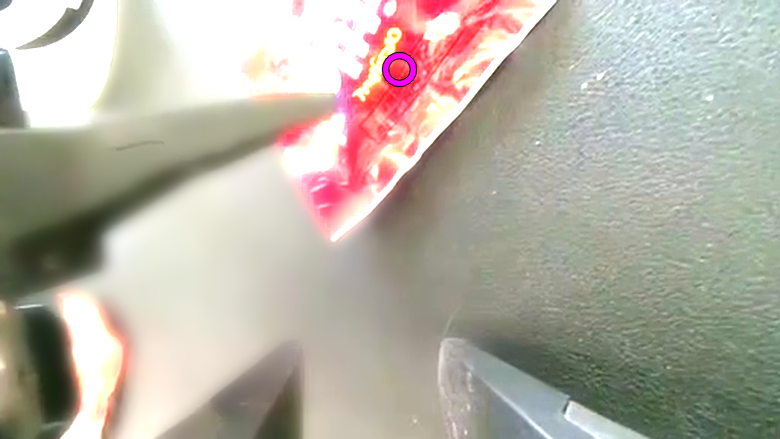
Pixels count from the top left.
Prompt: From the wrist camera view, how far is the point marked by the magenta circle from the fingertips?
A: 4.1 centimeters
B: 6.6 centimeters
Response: B

